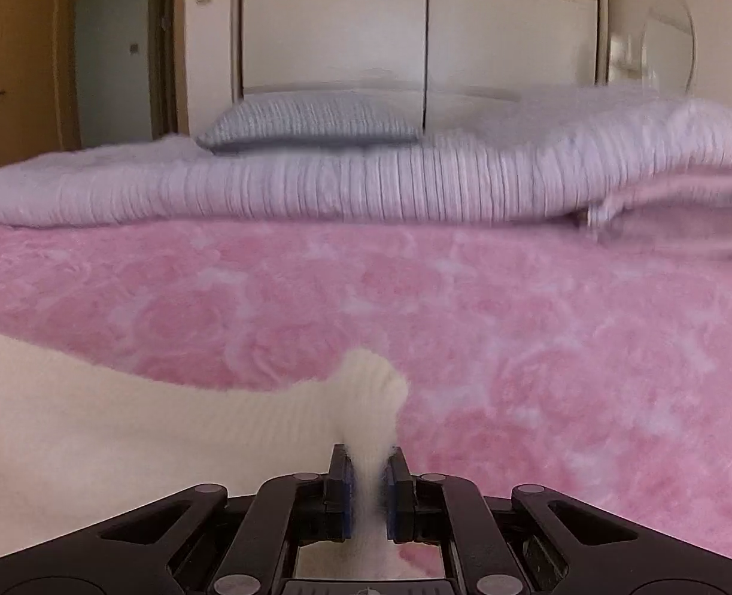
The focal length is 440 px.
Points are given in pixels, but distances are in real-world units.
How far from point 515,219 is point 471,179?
0.09 metres

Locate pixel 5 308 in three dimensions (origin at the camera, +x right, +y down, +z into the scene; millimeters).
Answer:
(-433, -3, 403)

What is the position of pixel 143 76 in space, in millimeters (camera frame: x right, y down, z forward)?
(-1282, -1336, 2128)

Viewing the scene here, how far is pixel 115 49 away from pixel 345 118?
7.691 feet

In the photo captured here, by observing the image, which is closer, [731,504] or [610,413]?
[731,504]

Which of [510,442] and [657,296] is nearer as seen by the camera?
[510,442]

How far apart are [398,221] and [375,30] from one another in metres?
1.52

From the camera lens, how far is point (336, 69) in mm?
1768

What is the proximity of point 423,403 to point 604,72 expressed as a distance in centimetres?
184.3

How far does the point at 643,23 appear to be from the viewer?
3.869ft

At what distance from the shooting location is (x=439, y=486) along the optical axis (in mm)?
92

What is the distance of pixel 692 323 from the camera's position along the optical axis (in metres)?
0.35

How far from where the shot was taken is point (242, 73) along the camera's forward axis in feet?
5.88

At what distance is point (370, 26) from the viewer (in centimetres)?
166.9

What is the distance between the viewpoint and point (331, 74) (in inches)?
70.06

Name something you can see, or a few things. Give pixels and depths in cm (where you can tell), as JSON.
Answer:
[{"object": "folded lilac ribbed quilt", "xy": [369, 187], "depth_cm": 63.9}, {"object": "cream ribbed knit garment", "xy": [70, 433]}, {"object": "grey pillow", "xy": [309, 118], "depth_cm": 70.8}, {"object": "pink rose-patterned plush blanket", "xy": [549, 325], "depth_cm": 34.8}]

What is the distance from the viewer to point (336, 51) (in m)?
1.73

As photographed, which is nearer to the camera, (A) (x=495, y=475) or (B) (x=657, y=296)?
(A) (x=495, y=475)
